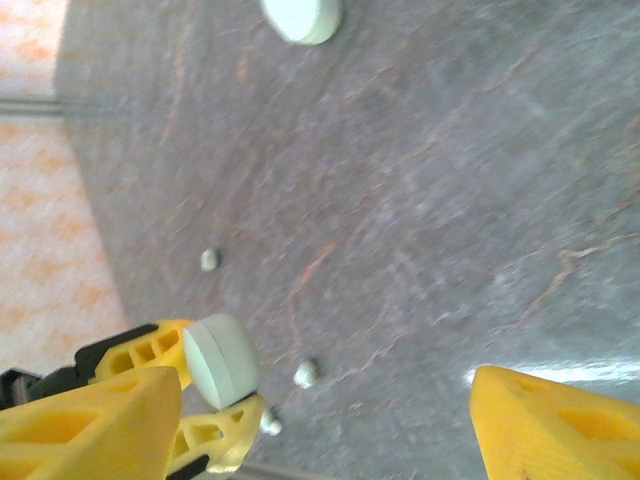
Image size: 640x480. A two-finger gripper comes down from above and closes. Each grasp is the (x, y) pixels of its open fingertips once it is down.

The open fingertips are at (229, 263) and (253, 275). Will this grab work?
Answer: No

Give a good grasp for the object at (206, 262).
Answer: [[212, 278], [213, 237]]

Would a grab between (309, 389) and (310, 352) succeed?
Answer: Yes

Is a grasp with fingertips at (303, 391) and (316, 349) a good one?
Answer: Yes

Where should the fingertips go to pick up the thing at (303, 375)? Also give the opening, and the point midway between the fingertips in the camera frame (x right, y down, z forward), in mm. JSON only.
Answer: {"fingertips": [[299, 350], [321, 393]], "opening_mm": 40, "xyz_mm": [-12, 116, 336]}

